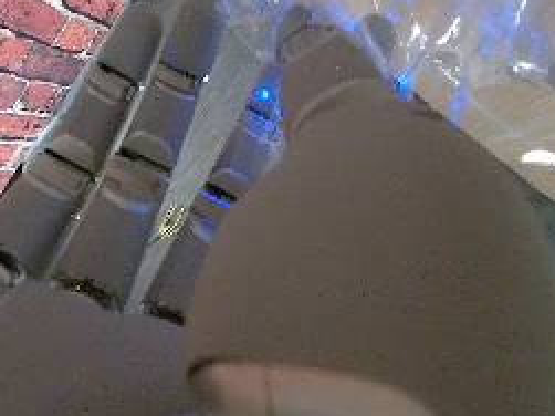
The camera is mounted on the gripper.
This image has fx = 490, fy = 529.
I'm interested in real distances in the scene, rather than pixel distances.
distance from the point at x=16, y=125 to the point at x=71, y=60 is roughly 16 centimeters
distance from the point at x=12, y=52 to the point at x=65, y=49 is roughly 13 centimeters
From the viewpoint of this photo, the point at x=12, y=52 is 75 centimeters away.
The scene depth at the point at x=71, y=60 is 91 centimeters.
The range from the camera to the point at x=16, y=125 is 88 centimeters.
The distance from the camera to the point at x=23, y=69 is 80 centimeters.
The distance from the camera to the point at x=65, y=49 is 86 centimeters.
